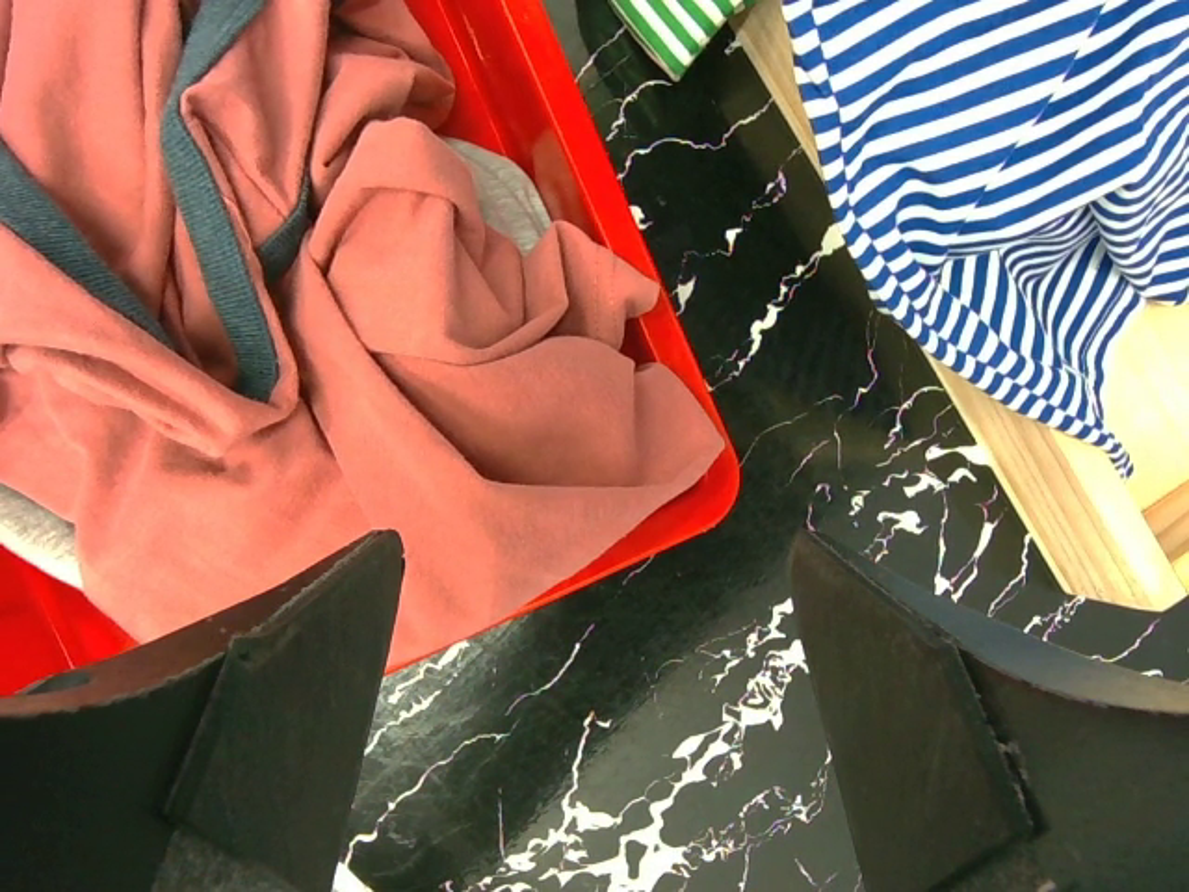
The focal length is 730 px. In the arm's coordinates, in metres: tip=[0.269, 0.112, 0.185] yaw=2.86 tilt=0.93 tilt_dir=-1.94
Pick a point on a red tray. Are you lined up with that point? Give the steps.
Red tray: at (522, 106)
Spot straight below the gripper: (573, 534)
Gap right in the image ~ -0.015 m
Gap up in the image ~ 0.159 m
Image right, in the arm's axes = (cos(yaw), sin(yaw)) = (cos(2.86), sin(2.86)) = (-0.961, 0.278)
Image up, in the arm's axes = (-sin(yaw), cos(yaw)) = (-0.278, -0.961)
Move = gap right * image right + gap up * image up = -0.015 * (-0.961, 0.278) + 0.159 * (-0.278, -0.961) = (-0.030, -0.157) m
Goal = tip + move = (0.269, 0.112) + (-0.030, -0.157) = (0.239, -0.045) m
Distance to move = sqrt((-0.030)**2 + (-0.157)**2) = 0.160 m
Lined up (within 0.02 m)? 0.160 >= 0.02, so no
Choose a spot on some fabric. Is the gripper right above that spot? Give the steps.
Fabric: at (456, 404)
Spot straight below the gripper: (573, 534)
Gap right in the image ~ -0.032 m
Gap up in the image ~ 0.035 m
Image right, in the arm's axes = (cos(yaw), sin(yaw)) = (cos(2.86), sin(2.86)) = (-0.961, 0.278)
Image up, in the arm's axes = (-sin(yaw), cos(yaw)) = (-0.278, -0.961)
Move = gap right * image right + gap up * image up = -0.032 * (-0.961, 0.278) + 0.035 * (-0.278, -0.961) = (0.021, -0.043) m
Goal = tip + move = (0.269, 0.112) + (0.021, -0.043) = (0.290, 0.069) m
Distance to move = sqrt(0.021**2 + (-0.043)**2) = 0.048 m
Lined up (within 0.02 m)? 0.048 >= 0.02, so no
